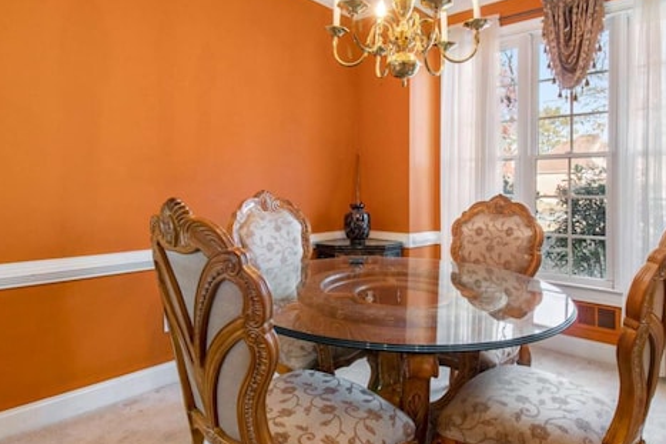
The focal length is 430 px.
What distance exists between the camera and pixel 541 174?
315cm

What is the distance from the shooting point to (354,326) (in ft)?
4.35

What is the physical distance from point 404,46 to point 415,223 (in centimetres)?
203

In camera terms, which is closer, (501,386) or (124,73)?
(501,386)

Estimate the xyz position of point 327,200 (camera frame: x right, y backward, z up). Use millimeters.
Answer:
(-35, -3631, 187)

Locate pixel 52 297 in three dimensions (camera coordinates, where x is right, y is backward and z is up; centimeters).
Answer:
(-139, -232, -37)

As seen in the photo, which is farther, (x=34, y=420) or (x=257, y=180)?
(x=257, y=180)

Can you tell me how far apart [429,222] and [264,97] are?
170 centimetres

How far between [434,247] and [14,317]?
283 centimetres

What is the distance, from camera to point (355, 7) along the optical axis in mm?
1558

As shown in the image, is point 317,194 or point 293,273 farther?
point 317,194

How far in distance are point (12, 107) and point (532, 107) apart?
10.5ft

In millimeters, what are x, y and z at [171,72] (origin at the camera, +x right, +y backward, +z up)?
(-960, -2650, 908)

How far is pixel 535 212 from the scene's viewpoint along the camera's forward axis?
3187 mm

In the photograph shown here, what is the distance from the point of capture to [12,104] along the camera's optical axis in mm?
2146

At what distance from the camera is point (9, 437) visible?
2.20 metres

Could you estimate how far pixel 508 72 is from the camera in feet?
10.7

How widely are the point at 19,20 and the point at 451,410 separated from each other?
2540 millimetres

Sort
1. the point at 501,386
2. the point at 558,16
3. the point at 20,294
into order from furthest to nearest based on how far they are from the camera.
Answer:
the point at 558,16
the point at 20,294
the point at 501,386

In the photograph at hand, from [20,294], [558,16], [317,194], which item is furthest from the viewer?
[317,194]

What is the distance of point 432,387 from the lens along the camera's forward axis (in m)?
2.55

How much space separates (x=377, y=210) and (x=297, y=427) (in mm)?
2649

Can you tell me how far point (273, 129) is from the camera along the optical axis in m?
3.18
